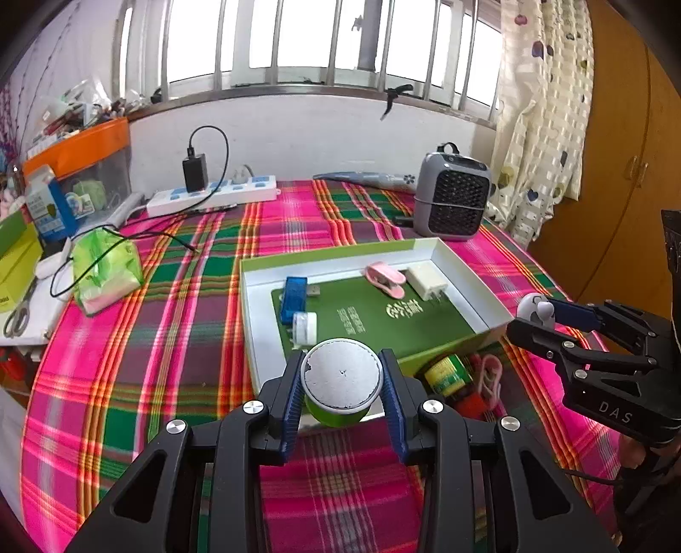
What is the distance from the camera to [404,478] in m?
0.14

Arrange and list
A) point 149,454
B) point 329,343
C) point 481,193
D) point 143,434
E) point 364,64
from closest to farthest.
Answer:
point 149,454 → point 329,343 → point 143,434 → point 481,193 → point 364,64

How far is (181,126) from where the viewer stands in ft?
1.52

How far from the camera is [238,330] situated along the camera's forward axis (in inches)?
8.90

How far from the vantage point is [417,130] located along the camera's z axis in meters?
0.62

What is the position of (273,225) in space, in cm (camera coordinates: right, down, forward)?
(-9.4, -9.0, 35.6)

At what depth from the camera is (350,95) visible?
1.728ft

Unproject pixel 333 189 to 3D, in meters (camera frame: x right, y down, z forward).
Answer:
(-0.013, -0.199, 0.500)

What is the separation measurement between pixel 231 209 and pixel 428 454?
1.469 ft

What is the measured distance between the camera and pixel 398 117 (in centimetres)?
59.0

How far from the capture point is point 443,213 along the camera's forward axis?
34.2cm

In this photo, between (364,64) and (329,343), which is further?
(364,64)

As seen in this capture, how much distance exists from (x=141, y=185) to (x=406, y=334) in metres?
0.73

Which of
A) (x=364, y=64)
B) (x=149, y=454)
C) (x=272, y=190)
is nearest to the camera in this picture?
(x=149, y=454)

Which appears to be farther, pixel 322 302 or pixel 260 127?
pixel 260 127

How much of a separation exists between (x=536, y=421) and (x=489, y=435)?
0.19 meters

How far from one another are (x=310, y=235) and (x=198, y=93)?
0.50 metres

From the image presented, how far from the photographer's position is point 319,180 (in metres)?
0.53

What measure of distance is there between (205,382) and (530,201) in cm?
107.1

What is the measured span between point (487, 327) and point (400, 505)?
0.661 ft

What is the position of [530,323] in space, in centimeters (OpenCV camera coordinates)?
(11.7, 2.1, 13.0)

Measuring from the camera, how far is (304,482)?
13.7 centimetres

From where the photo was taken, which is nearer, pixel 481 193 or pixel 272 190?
pixel 481 193
